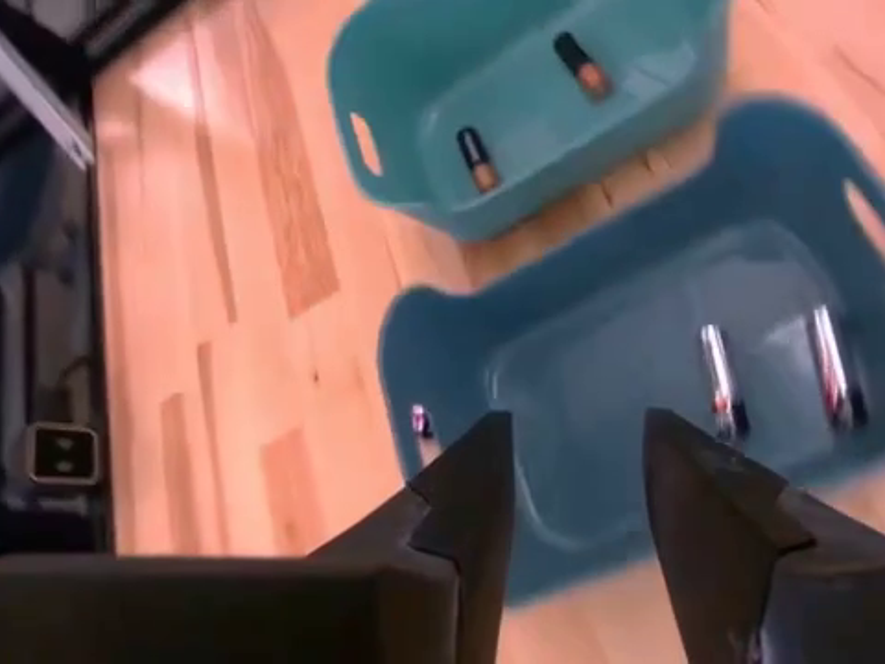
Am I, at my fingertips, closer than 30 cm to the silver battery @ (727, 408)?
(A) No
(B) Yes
(B) Yes
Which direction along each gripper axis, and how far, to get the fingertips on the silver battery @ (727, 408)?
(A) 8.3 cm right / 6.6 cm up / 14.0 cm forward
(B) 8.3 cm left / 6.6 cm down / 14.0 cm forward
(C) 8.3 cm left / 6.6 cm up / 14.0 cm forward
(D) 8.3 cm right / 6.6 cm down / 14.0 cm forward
(D) 8.3 cm right / 6.6 cm down / 14.0 cm forward
